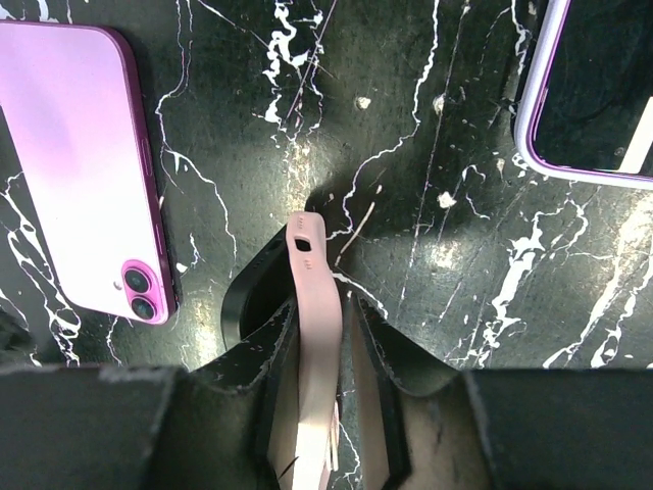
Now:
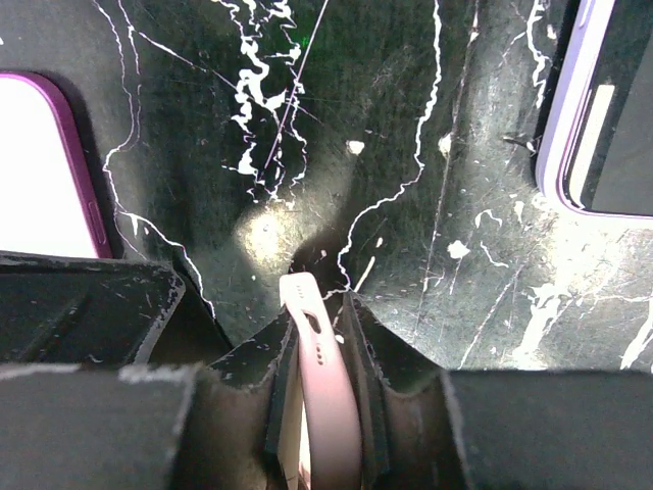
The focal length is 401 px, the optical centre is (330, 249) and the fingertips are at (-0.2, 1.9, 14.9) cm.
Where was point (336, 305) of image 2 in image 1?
[340, 244]
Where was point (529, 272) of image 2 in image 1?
[507, 225]
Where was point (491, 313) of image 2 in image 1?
[473, 262]
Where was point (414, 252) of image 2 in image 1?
[408, 200]
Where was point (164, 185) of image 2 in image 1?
[204, 128]
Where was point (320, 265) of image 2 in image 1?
[328, 207]
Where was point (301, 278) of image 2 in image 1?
[308, 215]
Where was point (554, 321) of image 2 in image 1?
[529, 273]
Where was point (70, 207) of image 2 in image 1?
[127, 144]
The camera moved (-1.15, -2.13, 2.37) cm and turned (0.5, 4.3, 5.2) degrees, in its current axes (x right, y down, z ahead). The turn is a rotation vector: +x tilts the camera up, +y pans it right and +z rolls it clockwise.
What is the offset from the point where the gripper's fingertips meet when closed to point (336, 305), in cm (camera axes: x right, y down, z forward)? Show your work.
Same point in image 1: (340, 244)
Lens distortion: small
Without the rotation = (340, 244) rotated by (-0.5, -4.3, -5.2) degrees = (310, 248)
Disparity in y = 248 − 305 = -57 px
Pixels from centre = 248 − 249 = -1 px
Depth = (focal length × move down − pixels from centre × move ahead) / disparity = (401 × (-2.13) − (-1) × 2.37) / (-57) = (-854.13 − (-2.37)) / (-57) = -851.76 / (-57) = 14.9 cm
Right of the camera = (x − centre x) × depth / focal length = (336 − 330) × 14.9 / 401 = 0.2 cm
Down from the camera = (y − centre y) × depth / focal length = (305 − 249) × 14.9 / 401 = 2.1 cm
From the fingertips = (right, down, depth) − fingertips = (0.2, 2.1, 14.9) − (-0.2, 1.9, 14.9) = (0.4, 0.2, 0.0) cm
Between the fingers? yes
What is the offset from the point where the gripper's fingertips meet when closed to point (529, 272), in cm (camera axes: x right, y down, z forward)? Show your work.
Same point in image 1: (507, 225)
Lens distortion: small
Without the rotation = (507, 225) rotated by (-0.5, -4.3, -5.2) degrees = (469, 215)
Disparity in x = 469 − 529 = -60 px
Pixels from centre = 469 − 330 = 139 px
Depth = (focal length × move right − pixels from centre × move ahead) / disparity = (401 × (-1.15) − 139 × 2.37) / (-60) = (-461.15 − 329.43) / (-60) = -790.58 / (-60) = 13.2 cm
Right of the camera = (x − centre x) × depth / focal length = (529 − 330) × 13.2 / 401 = 6.6 cm
Down from the camera = (y − centre y) × depth / focal length = (272 − 249) × 13.2 / 401 = 0.8 cm
From the fingertips = (right, down, depth) − fingertips = (6.6, 0.8, 13.2) − (-0.2, 1.9, 14.9) = (6.8, -1.1, -1.7) cm
Between the fingers? no
